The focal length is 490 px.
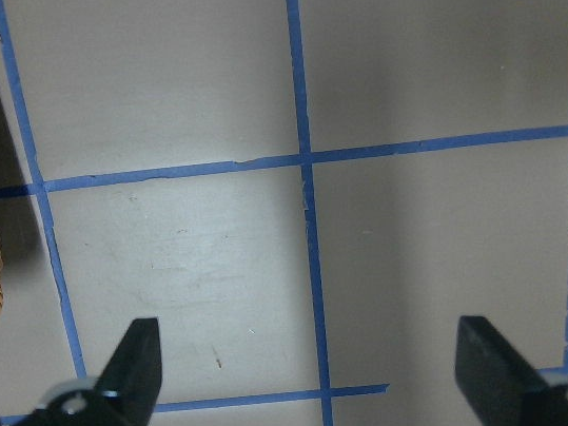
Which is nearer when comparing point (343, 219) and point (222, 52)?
point (222, 52)

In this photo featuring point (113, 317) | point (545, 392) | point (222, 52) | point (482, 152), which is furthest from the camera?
point (113, 317)

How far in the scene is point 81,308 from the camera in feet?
1.518

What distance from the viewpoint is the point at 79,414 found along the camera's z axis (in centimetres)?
9.5

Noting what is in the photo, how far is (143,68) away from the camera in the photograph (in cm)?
40.6

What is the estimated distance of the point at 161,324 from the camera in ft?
1.538

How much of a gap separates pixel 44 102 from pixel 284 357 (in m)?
0.317

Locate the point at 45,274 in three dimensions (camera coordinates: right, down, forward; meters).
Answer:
(-0.221, 0.057, 0.452)

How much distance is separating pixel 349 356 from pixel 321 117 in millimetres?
232

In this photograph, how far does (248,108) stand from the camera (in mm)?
416

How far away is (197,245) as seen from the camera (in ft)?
1.470

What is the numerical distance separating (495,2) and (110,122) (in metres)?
0.332

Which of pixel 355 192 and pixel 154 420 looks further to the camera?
pixel 154 420

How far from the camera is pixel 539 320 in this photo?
1.560 feet

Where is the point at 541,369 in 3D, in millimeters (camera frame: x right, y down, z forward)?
(252, 154, 490)

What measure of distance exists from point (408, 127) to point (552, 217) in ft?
0.518

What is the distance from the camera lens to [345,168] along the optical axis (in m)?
0.432

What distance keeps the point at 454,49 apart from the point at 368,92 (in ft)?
0.254

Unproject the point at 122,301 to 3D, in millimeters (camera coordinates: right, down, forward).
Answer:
(-152, 83, 462)

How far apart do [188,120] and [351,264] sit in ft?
0.639

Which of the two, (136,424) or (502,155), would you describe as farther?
(502,155)

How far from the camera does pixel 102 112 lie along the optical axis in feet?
1.359

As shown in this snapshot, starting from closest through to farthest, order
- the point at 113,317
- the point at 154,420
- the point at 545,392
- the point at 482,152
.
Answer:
1. the point at 545,392
2. the point at 482,152
3. the point at 113,317
4. the point at 154,420
